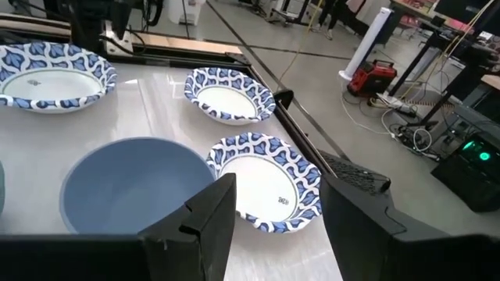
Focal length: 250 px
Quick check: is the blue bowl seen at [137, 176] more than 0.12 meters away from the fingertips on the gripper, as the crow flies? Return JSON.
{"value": true}

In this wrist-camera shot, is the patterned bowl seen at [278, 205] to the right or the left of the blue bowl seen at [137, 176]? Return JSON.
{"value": "right"}

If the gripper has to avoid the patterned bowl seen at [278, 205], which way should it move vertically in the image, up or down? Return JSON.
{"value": "up"}

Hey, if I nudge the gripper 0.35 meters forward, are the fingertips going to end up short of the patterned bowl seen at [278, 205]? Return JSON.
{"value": false}

